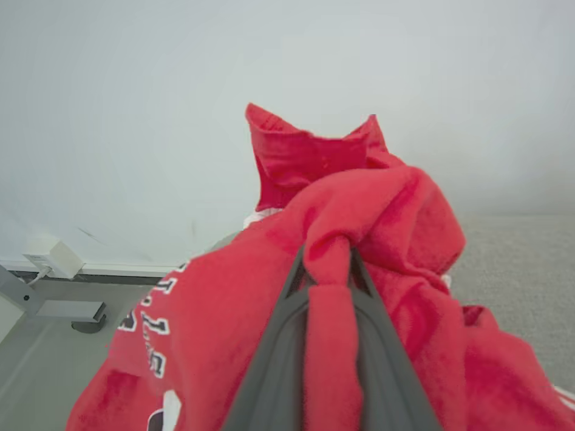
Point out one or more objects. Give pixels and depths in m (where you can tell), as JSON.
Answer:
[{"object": "garment", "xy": [357, 229]}, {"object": "white wall box", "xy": [53, 255], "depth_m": 0.767}]

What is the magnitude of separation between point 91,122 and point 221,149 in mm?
217

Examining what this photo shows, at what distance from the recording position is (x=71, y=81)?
0.460 metres

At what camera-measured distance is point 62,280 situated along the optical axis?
33.77 inches

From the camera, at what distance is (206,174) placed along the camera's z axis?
1.706 ft

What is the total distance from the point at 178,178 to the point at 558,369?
0.545 m

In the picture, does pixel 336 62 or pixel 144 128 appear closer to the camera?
pixel 336 62

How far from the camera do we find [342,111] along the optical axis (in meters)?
0.387

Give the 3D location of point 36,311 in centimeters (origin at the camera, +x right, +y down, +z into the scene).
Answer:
(-61.9, 23.7, 76.8)

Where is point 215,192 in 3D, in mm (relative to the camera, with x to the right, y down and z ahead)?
(-125, -41, 543)

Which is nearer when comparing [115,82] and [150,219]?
[115,82]

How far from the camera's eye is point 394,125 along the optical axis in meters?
0.381

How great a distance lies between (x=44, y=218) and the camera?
2.377 ft

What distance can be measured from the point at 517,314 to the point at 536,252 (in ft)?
0.204

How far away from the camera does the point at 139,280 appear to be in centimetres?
79.6

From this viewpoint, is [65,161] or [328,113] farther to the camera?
[65,161]

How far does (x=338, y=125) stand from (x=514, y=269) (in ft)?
0.920

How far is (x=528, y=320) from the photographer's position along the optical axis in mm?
159
